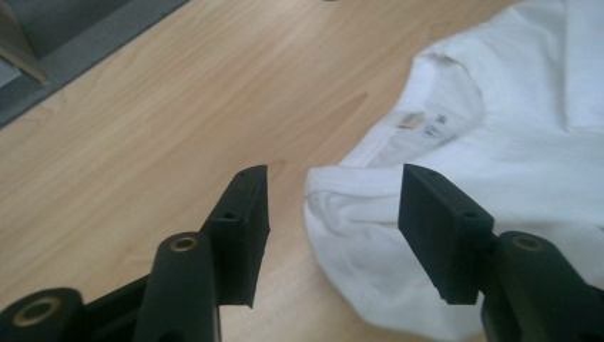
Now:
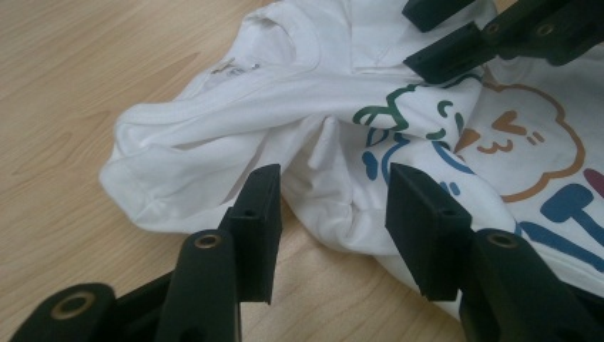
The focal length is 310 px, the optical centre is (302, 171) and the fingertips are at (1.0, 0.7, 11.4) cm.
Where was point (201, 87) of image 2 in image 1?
[386, 142]
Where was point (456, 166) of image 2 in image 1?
out of view
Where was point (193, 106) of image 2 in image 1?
[397, 178]
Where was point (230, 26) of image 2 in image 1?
[396, 60]
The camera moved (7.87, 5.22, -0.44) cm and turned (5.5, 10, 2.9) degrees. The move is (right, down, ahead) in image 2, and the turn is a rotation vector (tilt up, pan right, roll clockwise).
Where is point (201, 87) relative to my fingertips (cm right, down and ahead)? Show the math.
Match in image 1: (386, 142)
Lens distortion: small
Corrected for the turn = (386, 142) rotated by (-5.5, -10, -2.9) degrees = (329, 170)
Disparity in x = 329 - 201 = 128 px
Pixels from centre = 329 - 302 = 27 px
Depth = (focal length * move right - pixels from centre * move ahead) / disparity = (310 * 7.87 - 27 * (-0.44)) / 128 = (2439.7 - (-11.88)) / 128 = 2451.58 / 128 = 19.2 cm
Right of the camera = (x - centre x) * depth / focal length = (201 - 302) * 19.2 / 310 = -6.3 cm
Down from the camera = (y - centre y) * depth / focal length = (87 - 171) * 19.2 / 310 = -5.2 cm
From the fingertips = (right, down, depth) - fingertips = (-6.3, -5.2, 19.2) - (1.0, 0.7, 11.4) = (-7.3, -5.9, 7.8) cm
Between the fingers? no
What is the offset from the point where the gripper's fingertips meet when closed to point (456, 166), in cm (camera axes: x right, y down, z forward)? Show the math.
Match in image 1: out of view, so can't triangulate
Depth by eye ~ 11.2 cm
Right of the camera = (x - centre x) * depth / focal length = (456 - 302) * 11.2 / 310 = 5.6 cm
Down from the camera = (y - centre y) * depth / focal length = (166 - 171) * 11.2 / 310 = -0.2 cm
From the fingertips = (right, down, depth) - fingertips = (5.6, -0.2, 11.2) - (1.0, 0.7, 11.4) = (4.6, -0.9, -0.2) cm
Between the fingers? maybe
